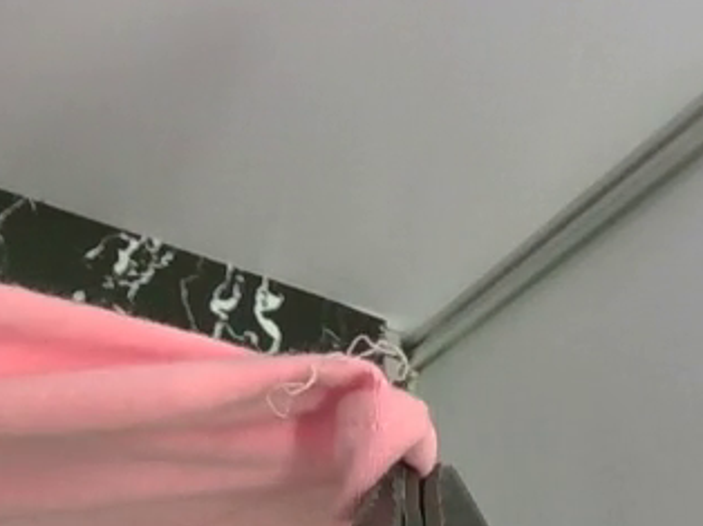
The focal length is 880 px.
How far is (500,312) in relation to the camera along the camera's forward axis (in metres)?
0.763

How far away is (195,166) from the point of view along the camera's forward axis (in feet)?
2.267

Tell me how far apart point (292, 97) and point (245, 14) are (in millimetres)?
72

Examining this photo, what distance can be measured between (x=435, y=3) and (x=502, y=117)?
106mm

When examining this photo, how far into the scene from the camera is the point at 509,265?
0.747 m

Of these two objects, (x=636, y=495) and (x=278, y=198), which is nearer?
(x=636, y=495)

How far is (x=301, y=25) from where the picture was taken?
0.574 meters

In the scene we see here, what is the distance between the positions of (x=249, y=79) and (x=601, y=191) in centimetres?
26.9

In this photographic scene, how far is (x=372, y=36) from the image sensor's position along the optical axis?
0.575 metres

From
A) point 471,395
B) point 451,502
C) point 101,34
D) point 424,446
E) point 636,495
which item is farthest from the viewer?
point 471,395

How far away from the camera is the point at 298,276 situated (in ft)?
2.634

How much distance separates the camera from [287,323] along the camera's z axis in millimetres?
790

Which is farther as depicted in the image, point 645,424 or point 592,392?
point 592,392

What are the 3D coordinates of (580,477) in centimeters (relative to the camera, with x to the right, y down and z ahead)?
(16.3, 15.3, 60.2)

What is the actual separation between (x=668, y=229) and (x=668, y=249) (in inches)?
0.63

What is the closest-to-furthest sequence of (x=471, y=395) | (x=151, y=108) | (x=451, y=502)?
(x=451, y=502)
(x=151, y=108)
(x=471, y=395)

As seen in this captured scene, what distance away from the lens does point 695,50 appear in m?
0.560

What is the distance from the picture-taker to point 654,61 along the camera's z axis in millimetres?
569

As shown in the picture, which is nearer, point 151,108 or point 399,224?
point 151,108

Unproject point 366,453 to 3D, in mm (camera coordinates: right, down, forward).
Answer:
(2, 30, 135)

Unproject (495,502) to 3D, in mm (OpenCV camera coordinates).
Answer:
(115, 192, 681)

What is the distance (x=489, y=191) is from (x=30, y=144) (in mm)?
346

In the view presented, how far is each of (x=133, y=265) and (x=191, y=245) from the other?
5.4cm
